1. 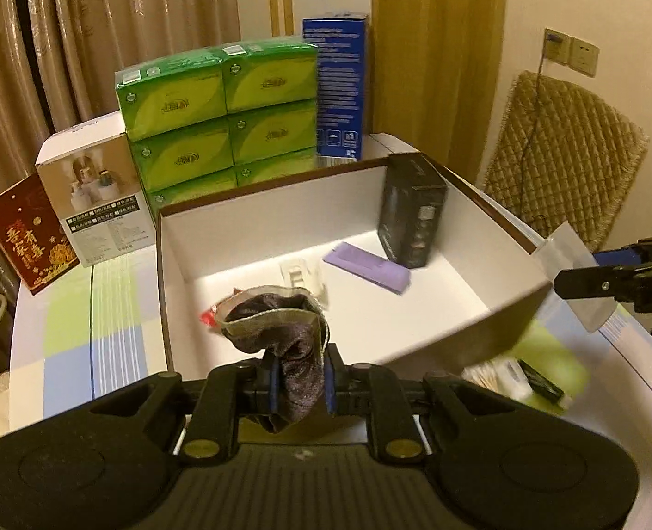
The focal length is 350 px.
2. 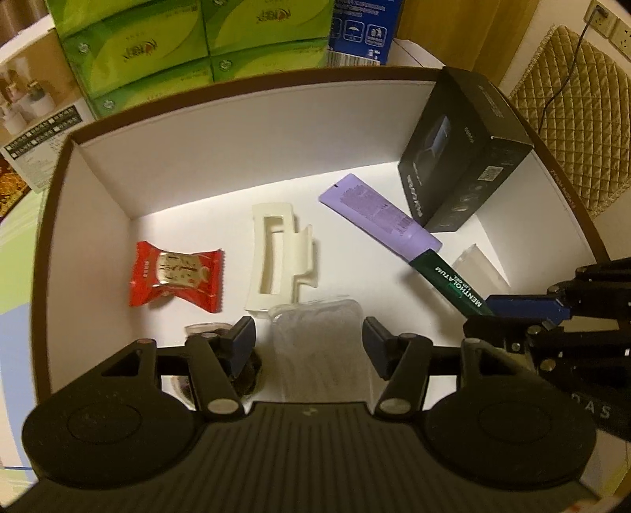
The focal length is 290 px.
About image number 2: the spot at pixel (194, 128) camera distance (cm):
18
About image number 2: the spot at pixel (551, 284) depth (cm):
19
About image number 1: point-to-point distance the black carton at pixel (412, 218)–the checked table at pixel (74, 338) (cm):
44
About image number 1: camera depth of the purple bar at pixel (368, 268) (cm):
41
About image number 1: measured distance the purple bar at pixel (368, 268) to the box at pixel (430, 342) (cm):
19
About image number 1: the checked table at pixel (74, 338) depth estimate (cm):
34
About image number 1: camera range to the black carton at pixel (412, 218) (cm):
38
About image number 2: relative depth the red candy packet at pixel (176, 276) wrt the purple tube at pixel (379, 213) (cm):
-4
